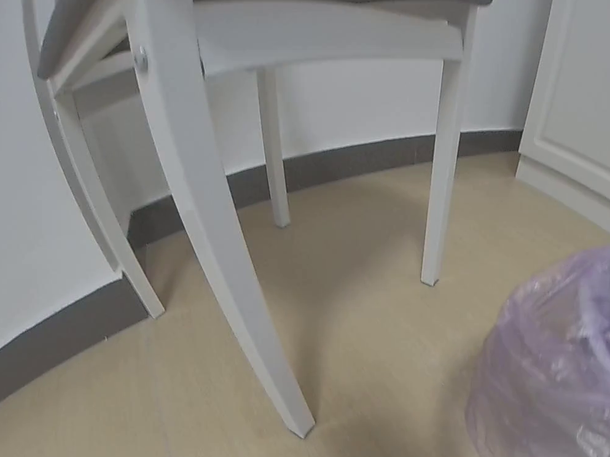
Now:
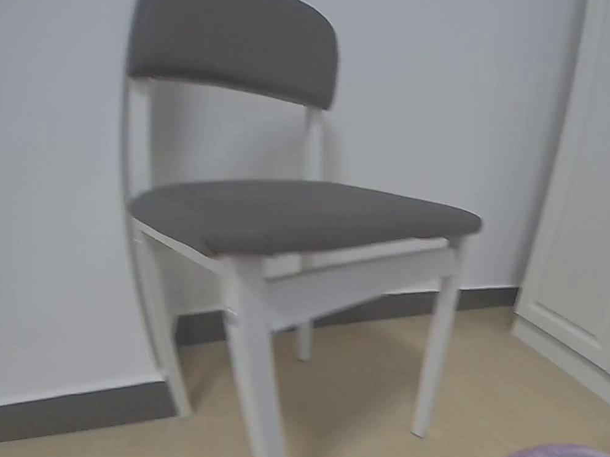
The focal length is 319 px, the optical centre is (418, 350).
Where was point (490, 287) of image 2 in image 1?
[489, 129]
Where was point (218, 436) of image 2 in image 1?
[198, 325]
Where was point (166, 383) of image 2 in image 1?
[126, 280]
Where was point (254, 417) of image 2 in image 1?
[200, 236]
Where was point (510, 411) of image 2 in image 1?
[529, 254]
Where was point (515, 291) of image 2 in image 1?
[517, 133]
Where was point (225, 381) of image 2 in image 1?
[194, 268]
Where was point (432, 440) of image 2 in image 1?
[447, 288]
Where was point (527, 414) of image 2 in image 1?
[547, 256]
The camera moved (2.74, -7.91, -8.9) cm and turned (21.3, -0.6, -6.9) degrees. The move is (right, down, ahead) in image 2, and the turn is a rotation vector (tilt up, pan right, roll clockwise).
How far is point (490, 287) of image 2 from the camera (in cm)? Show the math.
Match in image 1: (489, 129)
Lens distortion: too large to triangulate
Depth by eye ≈ 128.2 cm
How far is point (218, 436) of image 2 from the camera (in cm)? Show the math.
Match in image 1: (198, 325)
Lens distortion: too large to triangulate
Depth by eye ≈ 54.1 cm
